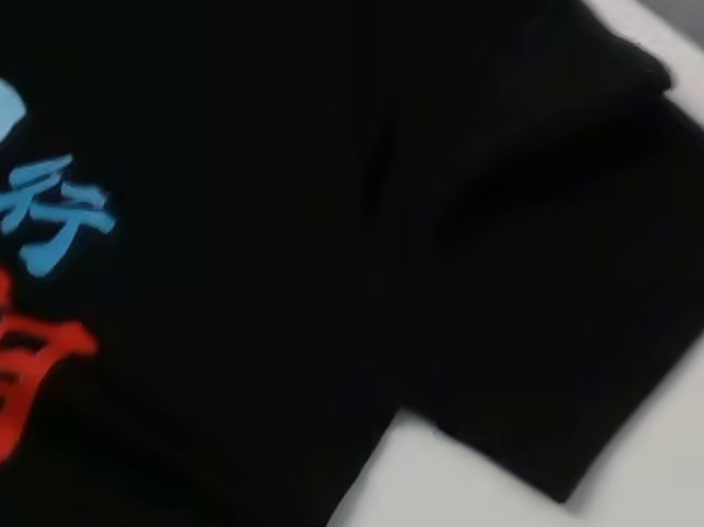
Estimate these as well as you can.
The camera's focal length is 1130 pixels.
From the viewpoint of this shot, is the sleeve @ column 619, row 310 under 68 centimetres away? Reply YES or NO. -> YES
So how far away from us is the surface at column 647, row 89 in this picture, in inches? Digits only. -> 19.2
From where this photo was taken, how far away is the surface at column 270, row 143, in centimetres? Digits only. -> 47.4
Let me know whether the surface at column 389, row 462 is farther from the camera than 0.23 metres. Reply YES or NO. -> YES
